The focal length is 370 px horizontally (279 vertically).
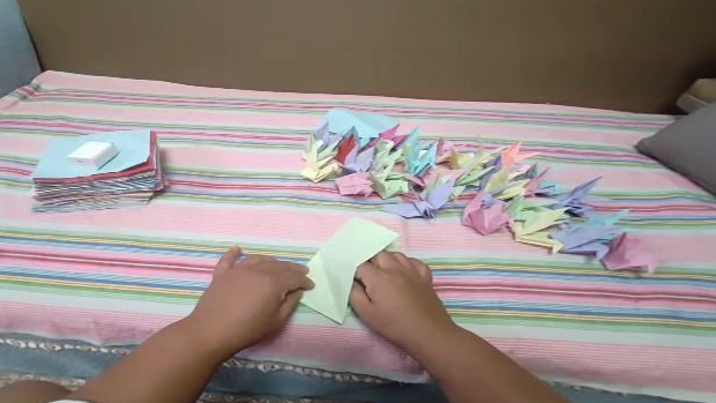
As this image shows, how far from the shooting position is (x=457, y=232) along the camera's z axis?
50.8 centimetres

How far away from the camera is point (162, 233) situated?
0.41 meters

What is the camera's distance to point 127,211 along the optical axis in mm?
431

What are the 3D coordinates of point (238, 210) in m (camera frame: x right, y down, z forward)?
(-0.153, 0.017, 0.460)

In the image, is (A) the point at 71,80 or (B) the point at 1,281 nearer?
(B) the point at 1,281

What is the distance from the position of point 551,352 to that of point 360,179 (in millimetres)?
288

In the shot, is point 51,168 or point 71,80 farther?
point 71,80

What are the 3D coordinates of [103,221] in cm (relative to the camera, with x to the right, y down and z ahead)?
(-31.4, 3.5, 41.4)

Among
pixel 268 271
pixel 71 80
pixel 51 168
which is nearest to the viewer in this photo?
pixel 268 271

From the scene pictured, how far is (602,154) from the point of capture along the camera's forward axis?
2.432 ft

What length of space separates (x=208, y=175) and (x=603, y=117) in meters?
0.88

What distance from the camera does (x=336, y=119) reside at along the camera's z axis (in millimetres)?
676

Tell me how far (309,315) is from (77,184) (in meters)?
0.32

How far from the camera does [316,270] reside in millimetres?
411

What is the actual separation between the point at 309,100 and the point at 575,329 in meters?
0.54

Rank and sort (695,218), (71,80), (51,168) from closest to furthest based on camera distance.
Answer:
(51,168)
(695,218)
(71,80)

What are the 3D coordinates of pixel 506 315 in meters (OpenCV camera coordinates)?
(0.137, 0.143, 0.417)

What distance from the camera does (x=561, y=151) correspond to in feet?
2.38

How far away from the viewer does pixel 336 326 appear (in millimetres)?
377

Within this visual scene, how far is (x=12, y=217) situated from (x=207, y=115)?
340 millimetres

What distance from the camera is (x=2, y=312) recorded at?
33.0 cm

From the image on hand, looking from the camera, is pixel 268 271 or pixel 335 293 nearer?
pixel 268 271

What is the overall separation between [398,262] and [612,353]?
8.46 inches
